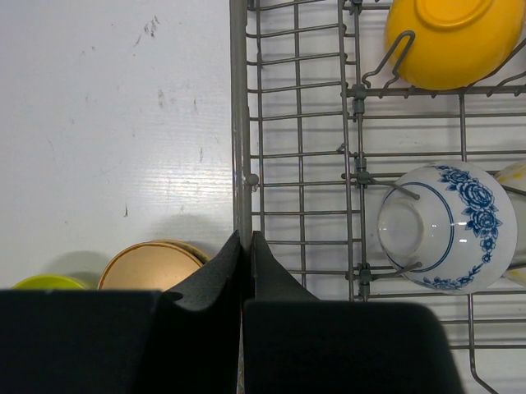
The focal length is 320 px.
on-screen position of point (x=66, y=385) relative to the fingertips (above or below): below
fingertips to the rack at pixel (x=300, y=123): 8.7 in
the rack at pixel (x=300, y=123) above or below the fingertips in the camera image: above
